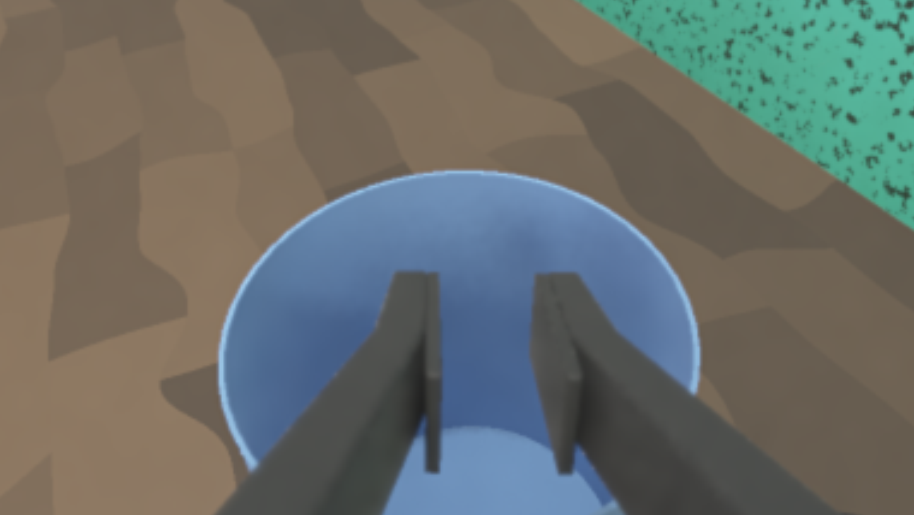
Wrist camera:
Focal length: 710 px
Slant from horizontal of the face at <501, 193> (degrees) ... 90
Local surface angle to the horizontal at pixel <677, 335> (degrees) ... 89
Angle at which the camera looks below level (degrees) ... 45
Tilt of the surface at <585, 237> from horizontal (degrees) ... 90
